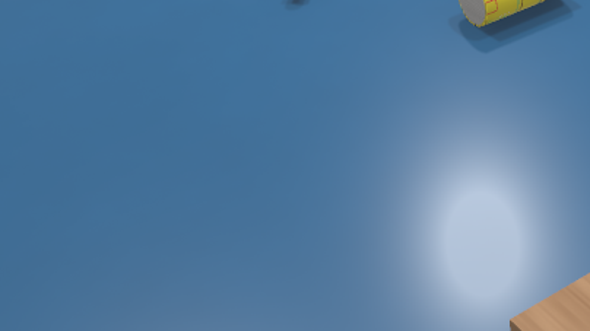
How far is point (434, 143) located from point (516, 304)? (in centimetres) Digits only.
12.3
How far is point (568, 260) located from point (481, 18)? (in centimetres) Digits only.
20.3
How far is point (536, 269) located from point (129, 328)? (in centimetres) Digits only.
18.6
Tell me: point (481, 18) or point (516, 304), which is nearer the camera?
point (516, 304)
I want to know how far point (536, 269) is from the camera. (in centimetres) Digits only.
45.7
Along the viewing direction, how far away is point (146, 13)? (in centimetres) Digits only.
69.8
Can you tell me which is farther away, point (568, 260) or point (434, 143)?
point (434, 143)
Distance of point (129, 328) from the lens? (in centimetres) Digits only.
47.0
